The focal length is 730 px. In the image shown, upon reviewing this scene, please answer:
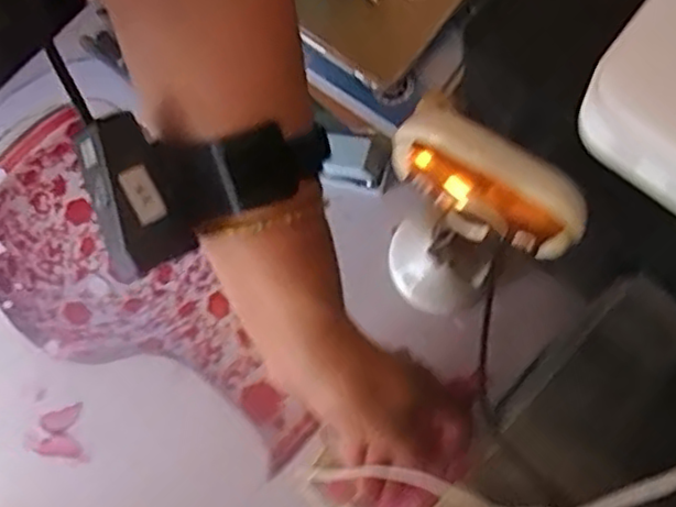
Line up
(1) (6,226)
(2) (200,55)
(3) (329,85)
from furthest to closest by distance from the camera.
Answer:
1. (1) (6,226)
2. (3) (329,85)
3. (2) (200,55)

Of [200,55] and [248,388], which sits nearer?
[200,55]

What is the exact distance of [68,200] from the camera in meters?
0.527

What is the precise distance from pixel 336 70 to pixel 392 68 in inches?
1.30

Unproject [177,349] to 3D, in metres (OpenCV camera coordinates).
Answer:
(-0.100, 0.061, 0.492)

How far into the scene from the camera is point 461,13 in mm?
432

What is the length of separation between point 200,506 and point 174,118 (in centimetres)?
24.7

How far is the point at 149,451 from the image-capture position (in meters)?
0.481

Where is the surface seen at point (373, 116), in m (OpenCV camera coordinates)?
(0.022, -0.082, 0.431)

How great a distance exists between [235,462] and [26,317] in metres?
0.166

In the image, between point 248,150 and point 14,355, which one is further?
point 14,355

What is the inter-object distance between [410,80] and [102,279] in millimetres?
241

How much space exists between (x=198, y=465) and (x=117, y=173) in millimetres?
218

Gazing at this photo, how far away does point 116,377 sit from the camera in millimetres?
493

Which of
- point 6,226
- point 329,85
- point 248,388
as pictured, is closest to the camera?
point 329,85

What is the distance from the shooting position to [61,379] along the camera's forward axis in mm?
496

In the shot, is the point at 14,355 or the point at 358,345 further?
the point at 14,355

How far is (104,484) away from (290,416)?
11.8 centimetres

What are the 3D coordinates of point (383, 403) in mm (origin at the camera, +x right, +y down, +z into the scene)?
(24, 74, 366)

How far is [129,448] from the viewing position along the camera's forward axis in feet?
1.586

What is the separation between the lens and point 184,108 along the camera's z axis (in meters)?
0.343

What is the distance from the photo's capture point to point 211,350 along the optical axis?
0.487 m

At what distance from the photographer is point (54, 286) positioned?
0.512 m
